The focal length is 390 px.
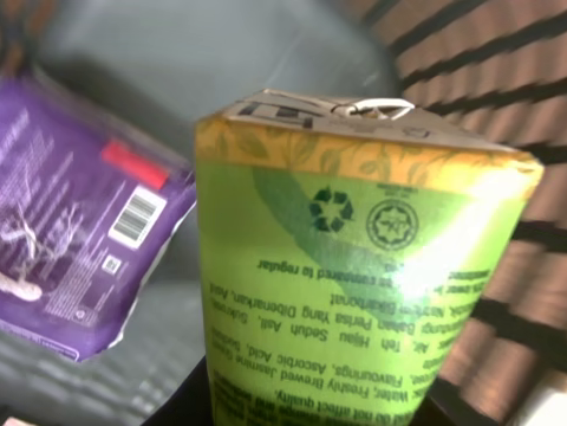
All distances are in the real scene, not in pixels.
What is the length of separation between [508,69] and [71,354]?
295 mm

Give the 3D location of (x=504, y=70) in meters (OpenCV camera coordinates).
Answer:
(0.118, -0.076, 0.200)

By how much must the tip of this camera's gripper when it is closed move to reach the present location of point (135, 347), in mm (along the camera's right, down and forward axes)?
(-112, 66, 192)

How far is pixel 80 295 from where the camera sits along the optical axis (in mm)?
224

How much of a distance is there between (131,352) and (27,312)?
0.293ft

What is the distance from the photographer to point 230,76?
0.913 feet

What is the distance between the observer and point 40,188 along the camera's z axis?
8.29 inches

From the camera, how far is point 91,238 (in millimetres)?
221

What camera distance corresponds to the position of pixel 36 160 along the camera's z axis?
0.685 feet

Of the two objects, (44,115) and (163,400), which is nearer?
(44,115)

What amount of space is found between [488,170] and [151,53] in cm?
27.0

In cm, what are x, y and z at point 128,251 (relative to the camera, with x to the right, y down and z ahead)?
(-9.2, 2.3, 22.8)

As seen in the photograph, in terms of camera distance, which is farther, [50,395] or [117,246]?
[50,395]

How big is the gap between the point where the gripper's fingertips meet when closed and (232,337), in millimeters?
38

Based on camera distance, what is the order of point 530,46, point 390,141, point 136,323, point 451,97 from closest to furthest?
point 390,141
point 530,46
point 451,97
point 136,323

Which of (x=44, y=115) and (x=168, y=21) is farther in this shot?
(x=168, y=21)

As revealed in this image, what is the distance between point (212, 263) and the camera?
60mm

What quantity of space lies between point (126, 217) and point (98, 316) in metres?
0.062

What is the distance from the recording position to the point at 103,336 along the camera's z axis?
23.4 cm

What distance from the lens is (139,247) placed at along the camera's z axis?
0.230 meters

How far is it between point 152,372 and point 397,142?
29.8 centimetres

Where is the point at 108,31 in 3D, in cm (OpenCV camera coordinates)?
(-11.8, -12.2, 25.9)

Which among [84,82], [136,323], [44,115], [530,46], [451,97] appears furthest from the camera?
[136,323]

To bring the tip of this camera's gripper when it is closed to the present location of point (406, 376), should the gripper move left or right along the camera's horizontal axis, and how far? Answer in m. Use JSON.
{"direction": "right", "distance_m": 0.017}

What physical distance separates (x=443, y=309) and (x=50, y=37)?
0.931 feet

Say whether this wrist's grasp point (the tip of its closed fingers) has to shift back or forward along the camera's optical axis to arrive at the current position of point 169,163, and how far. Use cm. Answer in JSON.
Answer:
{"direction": "forward", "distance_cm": 14.0}

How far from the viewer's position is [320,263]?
5.4 cm
